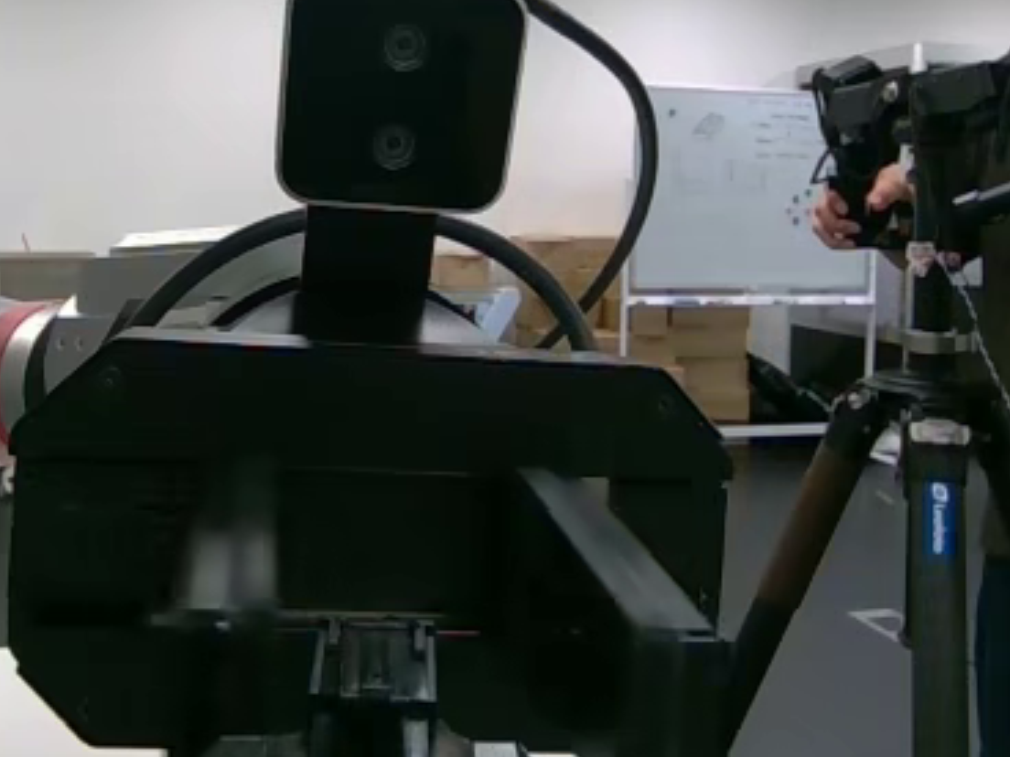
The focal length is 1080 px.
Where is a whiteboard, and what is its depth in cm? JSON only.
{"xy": [736, 187], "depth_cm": 499.1}
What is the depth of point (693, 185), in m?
4.959
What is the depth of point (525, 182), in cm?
561.4
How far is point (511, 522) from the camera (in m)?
0.170
